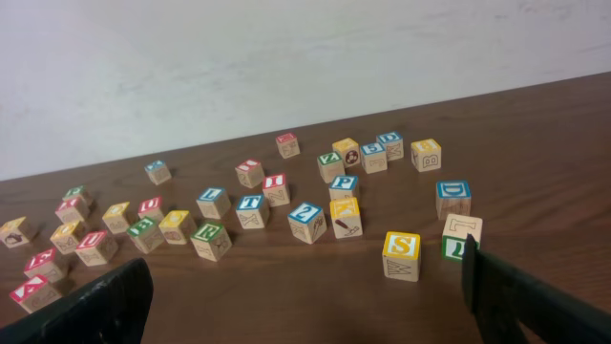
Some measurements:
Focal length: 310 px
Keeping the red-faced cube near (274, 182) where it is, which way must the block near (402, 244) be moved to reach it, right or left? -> left
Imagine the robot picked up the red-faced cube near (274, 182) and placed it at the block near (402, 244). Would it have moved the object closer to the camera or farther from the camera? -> closer
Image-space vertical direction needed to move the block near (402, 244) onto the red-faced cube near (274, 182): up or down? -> up
